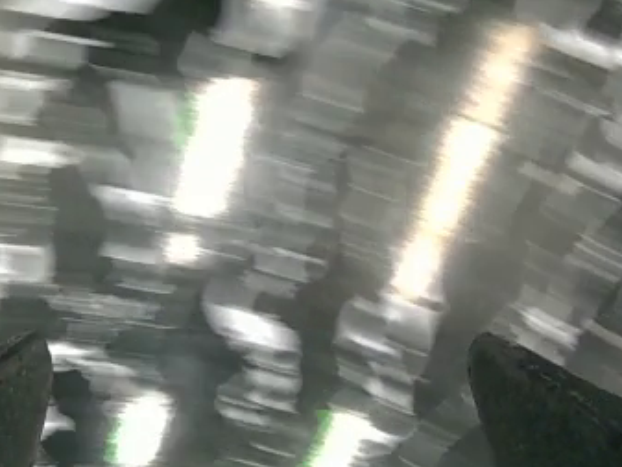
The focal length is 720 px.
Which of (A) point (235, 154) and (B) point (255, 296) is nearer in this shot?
(A) point (235, 154)

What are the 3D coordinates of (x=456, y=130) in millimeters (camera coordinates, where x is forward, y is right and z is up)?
(245, 48, 34)

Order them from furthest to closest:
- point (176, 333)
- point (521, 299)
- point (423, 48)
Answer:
point (521, 299) > point (176, 333) > point (423, 48)

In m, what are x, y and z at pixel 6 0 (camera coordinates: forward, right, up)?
(0.194, -0.083, 0.064)

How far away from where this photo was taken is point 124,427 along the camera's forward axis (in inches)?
10.81

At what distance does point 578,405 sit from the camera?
0.106m

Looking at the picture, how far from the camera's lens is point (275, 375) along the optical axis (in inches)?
10.97

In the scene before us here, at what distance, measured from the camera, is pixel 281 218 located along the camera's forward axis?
0.246m

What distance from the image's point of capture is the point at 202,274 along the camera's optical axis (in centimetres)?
24.9

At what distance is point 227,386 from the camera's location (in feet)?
0.906

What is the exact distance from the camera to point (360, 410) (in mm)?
298

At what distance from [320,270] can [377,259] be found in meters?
0.021

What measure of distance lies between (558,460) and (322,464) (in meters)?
0.210

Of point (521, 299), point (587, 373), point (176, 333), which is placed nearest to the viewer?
point (176, 333)

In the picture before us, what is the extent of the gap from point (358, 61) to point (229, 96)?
4.1 cm

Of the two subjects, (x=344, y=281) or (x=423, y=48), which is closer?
(x=423, y=48)

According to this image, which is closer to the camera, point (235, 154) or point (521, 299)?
point (235, 154)

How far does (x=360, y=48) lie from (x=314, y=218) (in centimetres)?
5.9

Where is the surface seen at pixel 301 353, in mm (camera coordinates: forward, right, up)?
(276, -4, -46)

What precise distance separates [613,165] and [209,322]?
157 mm

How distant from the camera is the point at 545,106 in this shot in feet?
0.814

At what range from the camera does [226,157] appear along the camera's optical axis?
230 millimetres

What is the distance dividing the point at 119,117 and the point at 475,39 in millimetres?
113
